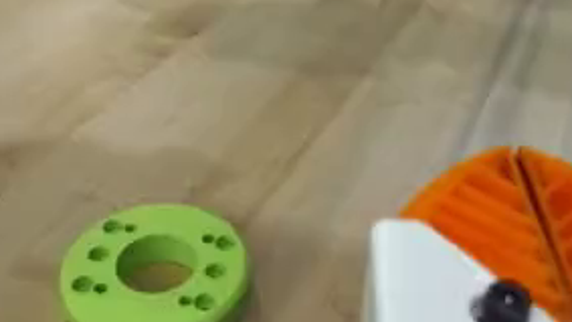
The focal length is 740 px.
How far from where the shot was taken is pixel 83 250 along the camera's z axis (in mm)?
375

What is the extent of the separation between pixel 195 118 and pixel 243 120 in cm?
3.2

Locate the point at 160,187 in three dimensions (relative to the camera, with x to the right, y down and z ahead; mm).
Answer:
(-73, 15, 441)

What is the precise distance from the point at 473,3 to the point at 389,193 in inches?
10.95

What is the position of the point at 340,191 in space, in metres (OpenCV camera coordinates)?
(0.033, 0.018, 0.444)

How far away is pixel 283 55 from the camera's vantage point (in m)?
0.56

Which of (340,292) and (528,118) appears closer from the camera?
(340,292)

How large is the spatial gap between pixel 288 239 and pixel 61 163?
0.15m

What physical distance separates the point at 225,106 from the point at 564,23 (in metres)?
0.32

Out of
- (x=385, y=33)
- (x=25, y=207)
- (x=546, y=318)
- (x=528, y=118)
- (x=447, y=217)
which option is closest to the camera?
(x=546, y=318)

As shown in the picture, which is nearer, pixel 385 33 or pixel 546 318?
pixel 546 318

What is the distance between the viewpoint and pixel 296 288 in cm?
38.4

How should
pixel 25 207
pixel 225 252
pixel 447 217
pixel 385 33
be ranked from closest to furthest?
pixel 447 217, pixel 225 252, pixel 25 207, pixel 385 33

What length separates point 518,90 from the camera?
1.763ft

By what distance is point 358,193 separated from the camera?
443 millimetres

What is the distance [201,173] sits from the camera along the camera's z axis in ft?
1.49

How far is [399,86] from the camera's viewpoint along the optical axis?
1.758ft

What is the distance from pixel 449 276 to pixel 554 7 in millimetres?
595

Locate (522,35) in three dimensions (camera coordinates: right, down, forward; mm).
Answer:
(200, -106, 605)

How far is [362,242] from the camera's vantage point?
1.345 feet

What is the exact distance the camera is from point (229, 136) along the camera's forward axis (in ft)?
1.58

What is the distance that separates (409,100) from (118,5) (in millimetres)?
262

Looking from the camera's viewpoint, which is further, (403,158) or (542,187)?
(403,158)
